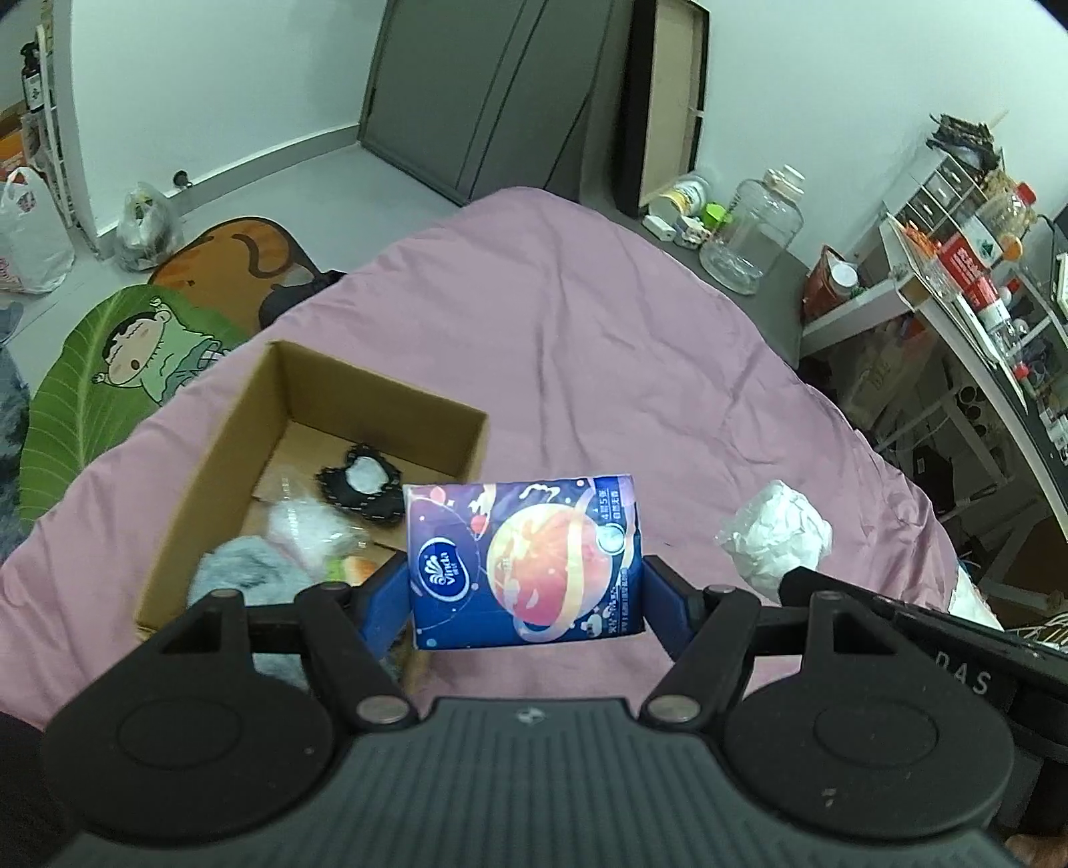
Prompt: If the blue tissue pack and the black-and-white pouch swapped places, would the blue tissue pack look smaller to the camera afterward?
[1] no
[2] yes
Response: 2

Prompt: Of the blue tissue pack and the black-and-white pouch, is the black-and-white pouch the one that isn't nearer the camera?
[1] no
[2] yes
Response: 2

Prompt: Would cropping away the left half of this picture keep the black-and-white pouch in view?
[1] yes
[2] no
Response: 2

